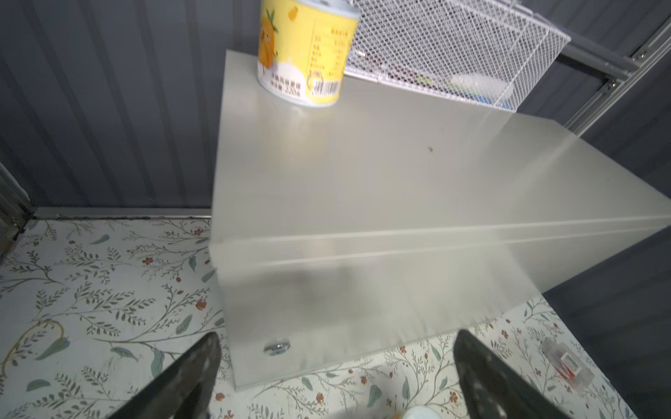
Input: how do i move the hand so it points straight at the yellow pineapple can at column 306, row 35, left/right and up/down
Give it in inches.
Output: left: 0.7 inches, up: 4.5 inches
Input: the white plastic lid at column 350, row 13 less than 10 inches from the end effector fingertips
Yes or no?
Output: yes
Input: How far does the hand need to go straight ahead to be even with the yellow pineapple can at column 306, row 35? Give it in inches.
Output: 5.2 inches
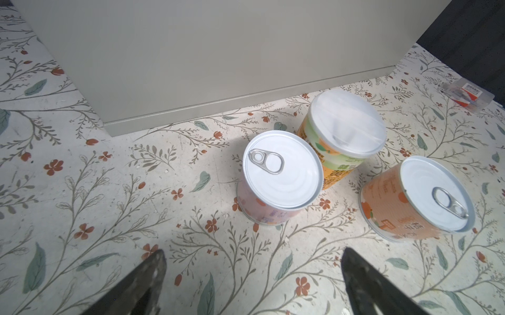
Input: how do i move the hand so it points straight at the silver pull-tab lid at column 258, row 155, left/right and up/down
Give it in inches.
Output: right: 0.3 inches, up: 0.6 inches
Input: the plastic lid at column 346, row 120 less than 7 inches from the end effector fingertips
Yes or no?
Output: yes
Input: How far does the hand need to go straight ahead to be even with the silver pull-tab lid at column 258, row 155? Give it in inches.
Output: 3.3 inches
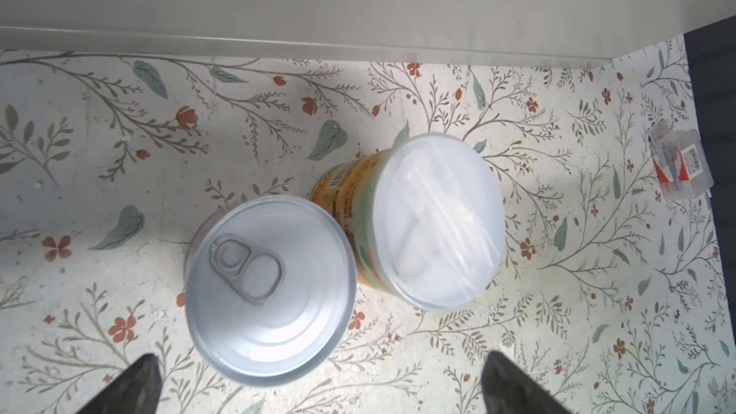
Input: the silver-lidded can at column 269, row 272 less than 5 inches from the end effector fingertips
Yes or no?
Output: yes
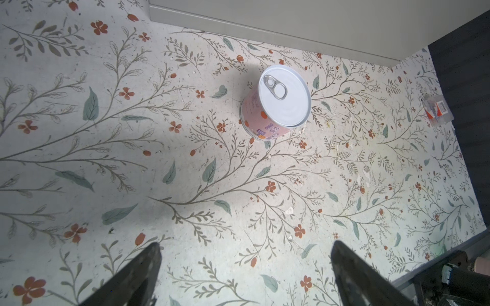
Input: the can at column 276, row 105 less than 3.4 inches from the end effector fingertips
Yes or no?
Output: no
